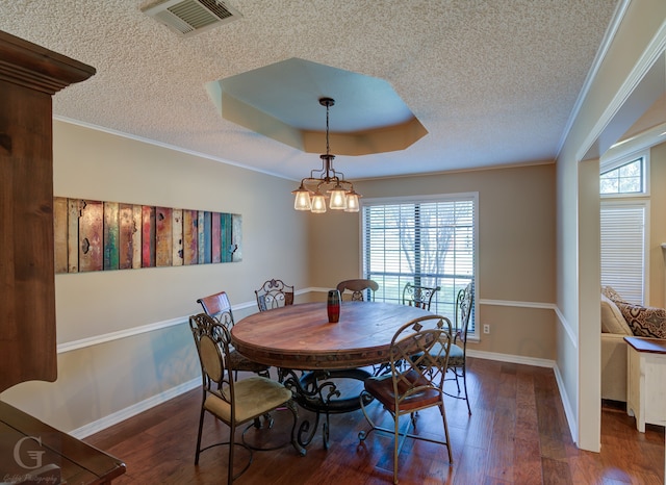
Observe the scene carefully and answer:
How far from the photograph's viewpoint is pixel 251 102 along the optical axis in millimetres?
2979

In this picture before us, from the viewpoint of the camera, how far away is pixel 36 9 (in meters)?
1.42

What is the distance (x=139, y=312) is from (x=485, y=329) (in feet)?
12.8

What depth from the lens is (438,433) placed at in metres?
2.71

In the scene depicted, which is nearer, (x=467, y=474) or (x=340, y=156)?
(x=467, y=474)

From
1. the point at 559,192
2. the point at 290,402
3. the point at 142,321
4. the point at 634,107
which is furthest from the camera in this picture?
the point at 559,192

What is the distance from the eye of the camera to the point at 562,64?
6.15 ft

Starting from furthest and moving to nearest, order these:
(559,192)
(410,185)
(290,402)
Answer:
1. (410,185)
2. (559,192)
3. (290,402)

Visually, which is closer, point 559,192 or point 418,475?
point 418,475

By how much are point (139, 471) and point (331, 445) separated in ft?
4.17

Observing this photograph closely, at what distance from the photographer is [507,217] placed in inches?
169

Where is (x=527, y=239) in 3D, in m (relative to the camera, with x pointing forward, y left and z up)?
(4.20, -2.32, 0.03)

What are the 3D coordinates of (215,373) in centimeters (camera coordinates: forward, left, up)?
(219, 73, -81)

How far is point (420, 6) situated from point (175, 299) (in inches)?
124

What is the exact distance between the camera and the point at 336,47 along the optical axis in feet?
5.59

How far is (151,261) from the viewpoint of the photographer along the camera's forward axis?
3207mm

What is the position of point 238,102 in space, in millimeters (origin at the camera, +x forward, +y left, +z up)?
(2883, 771, 1146)

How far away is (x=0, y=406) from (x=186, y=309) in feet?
8.27

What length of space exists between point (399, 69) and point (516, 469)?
257 cm

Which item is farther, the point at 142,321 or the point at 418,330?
the point at 142,321

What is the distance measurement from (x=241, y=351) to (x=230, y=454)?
594mm

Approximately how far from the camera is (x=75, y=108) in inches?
95.9

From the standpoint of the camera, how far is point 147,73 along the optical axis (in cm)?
196
